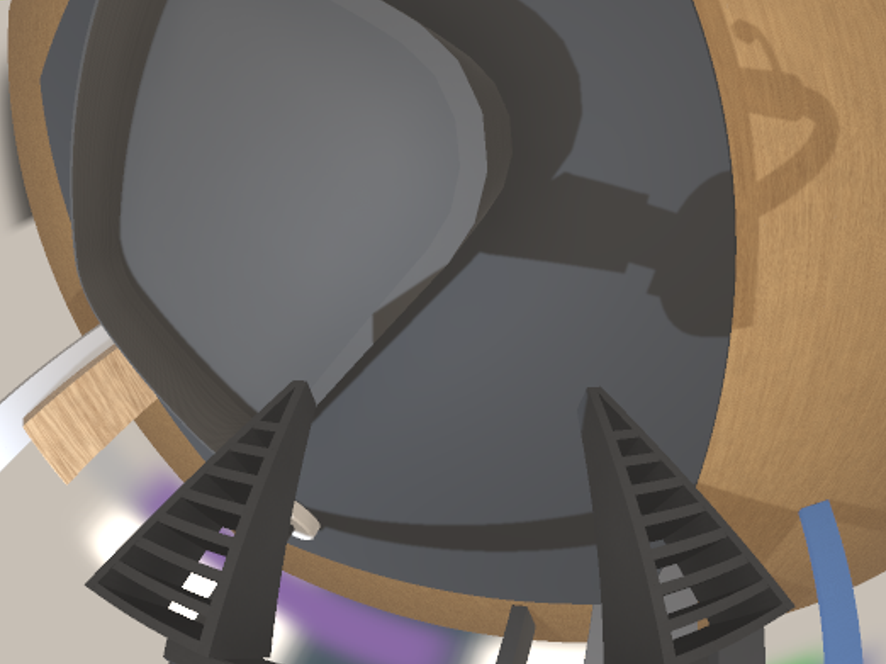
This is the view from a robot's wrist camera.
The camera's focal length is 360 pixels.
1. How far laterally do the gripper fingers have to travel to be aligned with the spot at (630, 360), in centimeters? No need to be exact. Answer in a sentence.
My estimate is 8 cm to the right.
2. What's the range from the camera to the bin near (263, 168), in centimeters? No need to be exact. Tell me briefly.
Around 15 cm.
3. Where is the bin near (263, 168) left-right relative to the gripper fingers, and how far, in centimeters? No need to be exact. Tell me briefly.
Approximately 9 cm to the left.
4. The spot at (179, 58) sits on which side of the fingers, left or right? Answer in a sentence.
The answer is left.
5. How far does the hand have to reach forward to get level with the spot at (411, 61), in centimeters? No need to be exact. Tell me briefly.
About 8 cm.
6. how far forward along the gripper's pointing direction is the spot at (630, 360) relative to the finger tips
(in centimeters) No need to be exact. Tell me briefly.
Close to 4 cm.
